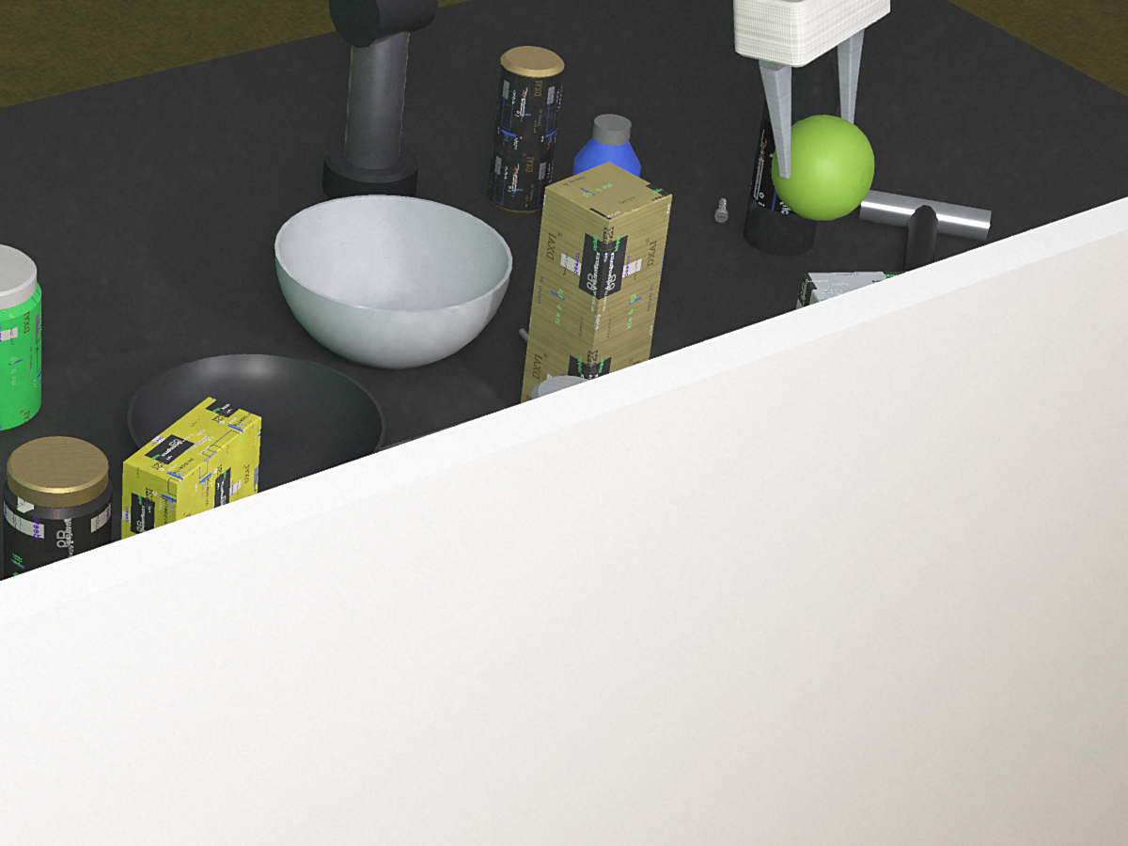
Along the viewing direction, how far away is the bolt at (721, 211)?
approx. 2.30 m
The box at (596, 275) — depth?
approx. 1.90 m
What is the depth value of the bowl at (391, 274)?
approx. 2.12 m
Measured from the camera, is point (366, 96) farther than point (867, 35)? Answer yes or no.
no
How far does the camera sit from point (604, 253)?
approx. 1.89 m
